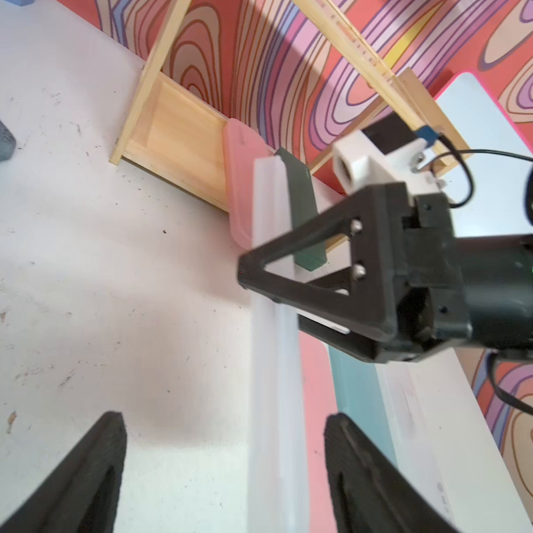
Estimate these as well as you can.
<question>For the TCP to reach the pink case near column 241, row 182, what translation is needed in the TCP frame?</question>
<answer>right: 16 millimetres, up: 0 millimetres and forward: 315 millimetres</answer>
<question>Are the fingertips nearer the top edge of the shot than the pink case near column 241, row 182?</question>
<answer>no</answer>
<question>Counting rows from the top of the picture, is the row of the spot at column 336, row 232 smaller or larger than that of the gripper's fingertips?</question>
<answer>smaller</answer>
